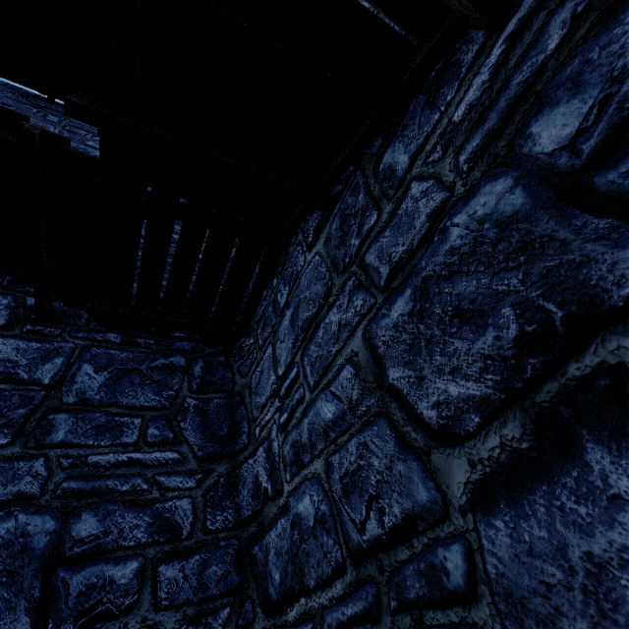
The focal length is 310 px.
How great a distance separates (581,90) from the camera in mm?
1059

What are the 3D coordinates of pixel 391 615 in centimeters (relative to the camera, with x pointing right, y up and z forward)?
(33, -130, 136)

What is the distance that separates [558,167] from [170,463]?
3.61 m

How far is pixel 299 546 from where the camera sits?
2.11 m

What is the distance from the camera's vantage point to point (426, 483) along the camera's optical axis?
4.34 feet

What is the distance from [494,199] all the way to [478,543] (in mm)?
1289

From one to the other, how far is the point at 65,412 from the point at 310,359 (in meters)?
2.50

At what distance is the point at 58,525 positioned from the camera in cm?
244

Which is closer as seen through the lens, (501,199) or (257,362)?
(501,199)

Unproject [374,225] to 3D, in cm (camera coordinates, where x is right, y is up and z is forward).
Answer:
(38, 56, 199)

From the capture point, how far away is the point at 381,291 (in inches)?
71.2

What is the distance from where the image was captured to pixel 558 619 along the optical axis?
871 mm

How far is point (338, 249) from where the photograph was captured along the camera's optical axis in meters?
2.35

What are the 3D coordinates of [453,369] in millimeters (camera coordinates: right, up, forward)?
(576, -226, 1304)

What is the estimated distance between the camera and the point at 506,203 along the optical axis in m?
1.22

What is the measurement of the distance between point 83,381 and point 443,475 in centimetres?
358

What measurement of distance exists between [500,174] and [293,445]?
2.17m

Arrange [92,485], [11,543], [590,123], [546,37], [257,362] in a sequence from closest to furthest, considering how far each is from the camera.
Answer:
[590,123] → [546,37] → [11,543] → [92,485] → [257,362]

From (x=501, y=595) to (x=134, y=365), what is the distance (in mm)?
3828

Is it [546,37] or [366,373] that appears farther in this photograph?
[366,373]

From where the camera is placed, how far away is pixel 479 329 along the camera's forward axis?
1.23 metres

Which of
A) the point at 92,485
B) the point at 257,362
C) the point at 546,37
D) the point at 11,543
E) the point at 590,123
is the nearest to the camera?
the point at 590,123

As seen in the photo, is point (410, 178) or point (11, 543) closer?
point (410, 178)
